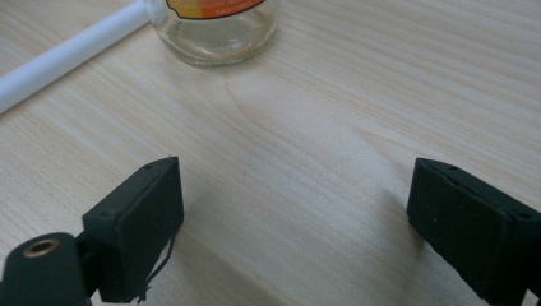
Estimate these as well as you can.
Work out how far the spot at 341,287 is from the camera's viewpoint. approx. 3.5 in
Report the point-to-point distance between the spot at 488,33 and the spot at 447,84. approx. 1.9 in
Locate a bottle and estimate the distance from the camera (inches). 216,36, 4.6 in
